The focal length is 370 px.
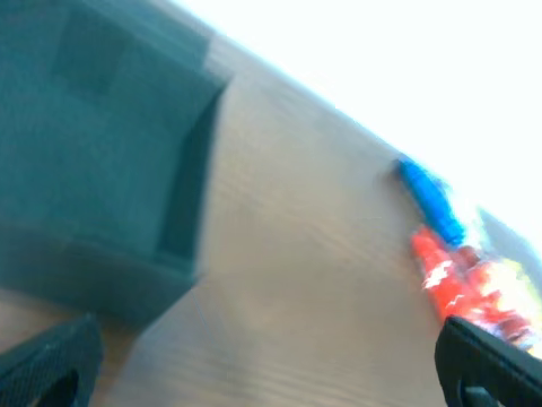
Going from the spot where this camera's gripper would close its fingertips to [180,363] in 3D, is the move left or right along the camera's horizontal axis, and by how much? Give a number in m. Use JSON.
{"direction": "left", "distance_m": 0.054}

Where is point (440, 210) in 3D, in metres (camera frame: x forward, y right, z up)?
(0.580, 0.268, -0.012)

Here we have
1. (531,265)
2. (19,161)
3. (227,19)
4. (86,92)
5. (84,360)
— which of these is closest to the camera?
(84,360)

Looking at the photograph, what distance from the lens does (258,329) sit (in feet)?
0.902

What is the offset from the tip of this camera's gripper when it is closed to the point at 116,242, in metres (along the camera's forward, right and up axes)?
(0.151, -0.102, 0.007)

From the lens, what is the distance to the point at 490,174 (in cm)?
84.4

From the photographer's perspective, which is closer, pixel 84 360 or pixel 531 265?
pixel 84 360

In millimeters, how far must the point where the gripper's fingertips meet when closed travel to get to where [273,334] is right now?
199

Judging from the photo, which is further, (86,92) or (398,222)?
(398,222)

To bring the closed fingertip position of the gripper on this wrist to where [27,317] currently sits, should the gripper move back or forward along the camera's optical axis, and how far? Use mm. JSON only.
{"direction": "forward", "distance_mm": 95}

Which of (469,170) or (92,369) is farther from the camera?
(469,170)

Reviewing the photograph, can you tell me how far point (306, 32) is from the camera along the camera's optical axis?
0.592 metres

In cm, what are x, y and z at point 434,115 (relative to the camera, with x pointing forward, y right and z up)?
(72.5, 32.2, 17.3)

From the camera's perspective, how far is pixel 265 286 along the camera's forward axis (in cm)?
30.4

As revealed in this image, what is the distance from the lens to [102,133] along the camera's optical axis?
29.0 centimetres

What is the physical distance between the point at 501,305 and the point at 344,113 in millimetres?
377

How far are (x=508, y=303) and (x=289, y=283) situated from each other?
342 mm

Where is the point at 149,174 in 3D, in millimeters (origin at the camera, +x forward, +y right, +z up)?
(297, -99, 23)

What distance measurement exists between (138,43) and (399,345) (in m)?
0.361

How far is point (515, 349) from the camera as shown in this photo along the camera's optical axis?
0.074 metres

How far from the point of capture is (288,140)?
0.468 meters

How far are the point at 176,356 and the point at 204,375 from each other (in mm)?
22

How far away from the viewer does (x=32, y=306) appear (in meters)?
0.194

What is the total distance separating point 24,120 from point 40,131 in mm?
13

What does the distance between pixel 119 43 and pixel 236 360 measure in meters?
0.247

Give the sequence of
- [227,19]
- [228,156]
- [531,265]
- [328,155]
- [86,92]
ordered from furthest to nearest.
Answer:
1. [531,265]
2. [227,19]
3. [328,155]
4. [228,156]
5. [86,92]

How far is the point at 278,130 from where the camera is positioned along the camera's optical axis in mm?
467
